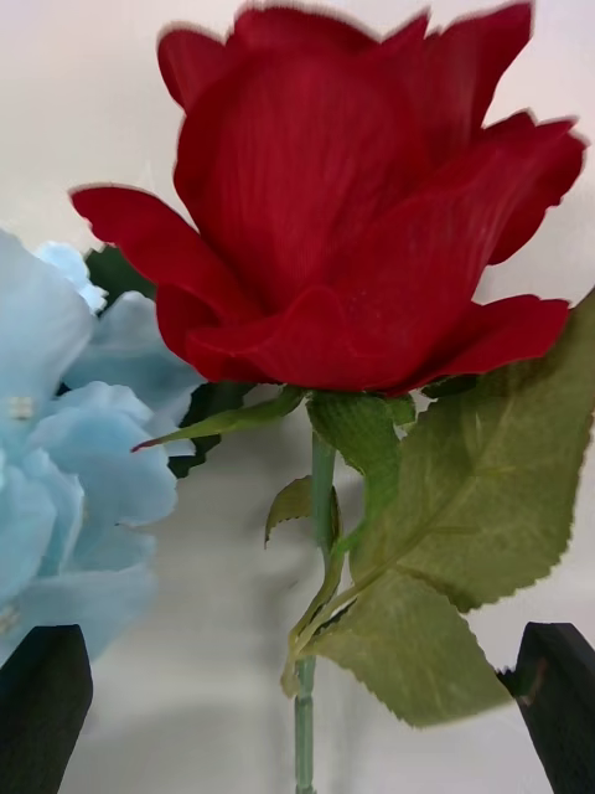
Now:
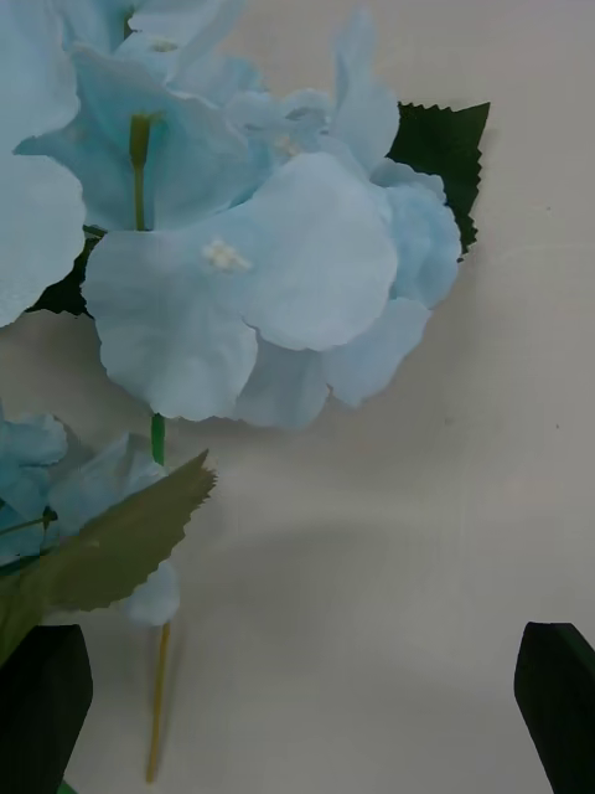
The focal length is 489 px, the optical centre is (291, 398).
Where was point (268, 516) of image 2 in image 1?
[134, 701]
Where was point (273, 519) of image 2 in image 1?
[139, 703]
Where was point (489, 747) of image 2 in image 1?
out of view
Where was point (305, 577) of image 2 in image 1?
[186, 763]
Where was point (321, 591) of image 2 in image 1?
[206, 777]
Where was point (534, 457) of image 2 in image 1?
hidden
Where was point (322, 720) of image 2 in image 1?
out of view
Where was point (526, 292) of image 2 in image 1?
hidden
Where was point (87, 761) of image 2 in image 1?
out of view
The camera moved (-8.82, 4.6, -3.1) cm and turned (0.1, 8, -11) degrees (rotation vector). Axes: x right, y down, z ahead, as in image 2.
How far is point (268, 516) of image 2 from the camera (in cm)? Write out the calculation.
Match in image 1: (134, 701)
Lens distortion: small
Without the rotation = (134, 701) rotated by (-0.1, -8, 11) degrees = (-6, 678)
Disparity in x = -6 - 268 = -274 px
Pixels from centre = -6 - 291 = -297 px
Depth = (focal length * move right - pixels from centre * move ahead) / disparity = (489 * (-8.82) - (-297) * (-3.1)) / (-274) = (-4312.98 - 920.7) / (-274) = -5233.68 / (-274) = 19.1 cm
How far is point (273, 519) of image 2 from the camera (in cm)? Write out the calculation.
Match in image 1: (139, 703)
Lens distortion: small
Without the rotation = (139, 703) rotated by (-0.1, -8, 11) degrees = (-1, 680)
Disparity in x = -1 - 273 = -274 px
Pixels from centre = -1 - 291 = -292 px
Depth = (focal length * move right - pixels from centre * move ahead) / disparity = (489 * (-8.82) - (-292) * (-3.1)) / (-274) = (-4312.98 - 905.2) / (-274) = -5218.18 / (-274) = 19.0 cm
